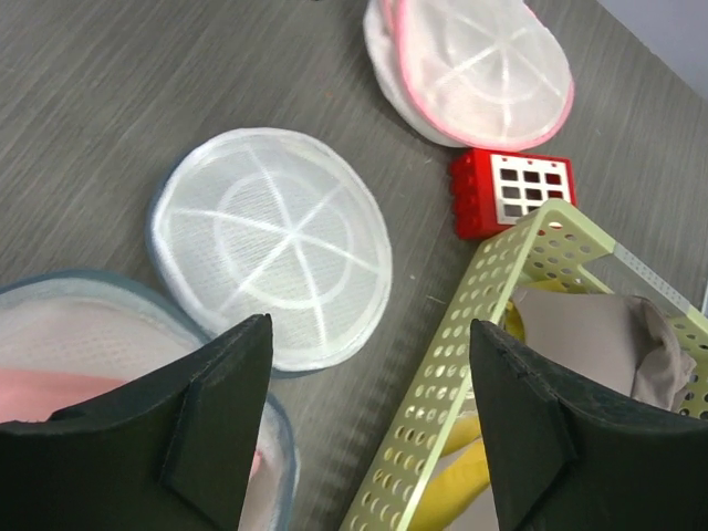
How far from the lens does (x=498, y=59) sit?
13.90 inches

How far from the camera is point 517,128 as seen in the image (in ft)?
1.178

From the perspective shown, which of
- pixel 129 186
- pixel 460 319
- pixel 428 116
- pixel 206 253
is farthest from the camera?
pixel 428 116

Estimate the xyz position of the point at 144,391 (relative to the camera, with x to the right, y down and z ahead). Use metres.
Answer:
(-0.038, 0.023, 0.088)

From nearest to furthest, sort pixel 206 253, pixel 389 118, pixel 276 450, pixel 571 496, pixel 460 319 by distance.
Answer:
pixel 571 496
pixel 276 450
pixel 206 253
pixel 460 319
pixel 389 118

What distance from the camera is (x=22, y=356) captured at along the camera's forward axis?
198 mm

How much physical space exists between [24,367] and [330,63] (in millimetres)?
279

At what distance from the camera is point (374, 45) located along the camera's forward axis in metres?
0.343

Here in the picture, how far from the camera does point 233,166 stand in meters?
0.302

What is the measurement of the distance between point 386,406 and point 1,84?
1.008ft

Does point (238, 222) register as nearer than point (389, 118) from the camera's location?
Yes

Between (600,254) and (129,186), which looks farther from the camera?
(600,254)

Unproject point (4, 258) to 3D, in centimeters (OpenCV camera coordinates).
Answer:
(-19.2, -0.4, 27.0)

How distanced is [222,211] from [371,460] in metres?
0.189

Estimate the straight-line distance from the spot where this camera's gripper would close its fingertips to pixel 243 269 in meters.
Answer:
0.146

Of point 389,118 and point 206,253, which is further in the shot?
point 389,118

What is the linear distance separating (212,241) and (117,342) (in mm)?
78

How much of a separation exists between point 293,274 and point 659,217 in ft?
1.277

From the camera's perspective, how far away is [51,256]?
278 millimetres

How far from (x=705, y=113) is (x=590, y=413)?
0.610m

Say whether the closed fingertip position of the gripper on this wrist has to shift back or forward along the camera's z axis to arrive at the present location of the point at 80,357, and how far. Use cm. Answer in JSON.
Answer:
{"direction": "forward", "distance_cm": 6.1}

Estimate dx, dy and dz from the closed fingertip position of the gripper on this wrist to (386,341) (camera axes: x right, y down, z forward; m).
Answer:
(0.019, 0.035, 0.190)

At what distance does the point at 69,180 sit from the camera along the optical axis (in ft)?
0.944

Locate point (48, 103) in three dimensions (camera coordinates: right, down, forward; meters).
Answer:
(-0.182, -0.096, 0.291)

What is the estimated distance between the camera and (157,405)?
0.257ft

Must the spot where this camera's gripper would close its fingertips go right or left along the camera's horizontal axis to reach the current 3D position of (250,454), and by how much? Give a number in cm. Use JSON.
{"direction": "left", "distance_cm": 3.2}

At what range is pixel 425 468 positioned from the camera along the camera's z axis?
0.245 metres
